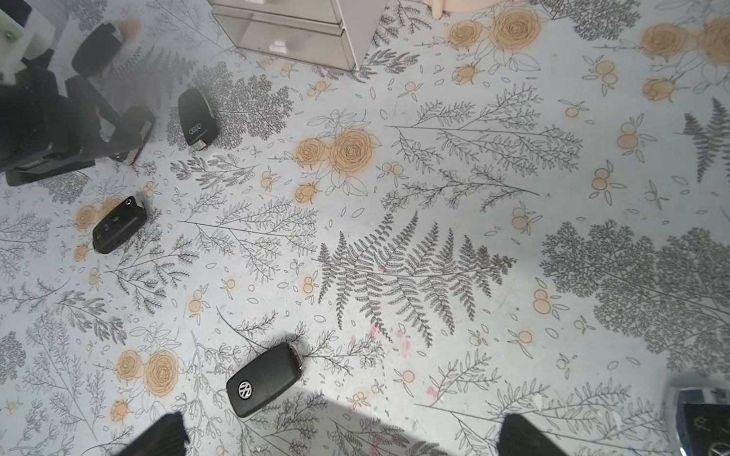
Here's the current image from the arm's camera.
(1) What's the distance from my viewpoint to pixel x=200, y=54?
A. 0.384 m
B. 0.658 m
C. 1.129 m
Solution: A
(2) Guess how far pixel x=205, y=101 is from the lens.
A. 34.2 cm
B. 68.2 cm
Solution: A
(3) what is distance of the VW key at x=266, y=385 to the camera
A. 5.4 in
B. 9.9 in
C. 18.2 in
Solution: B
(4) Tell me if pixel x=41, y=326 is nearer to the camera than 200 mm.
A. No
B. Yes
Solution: A
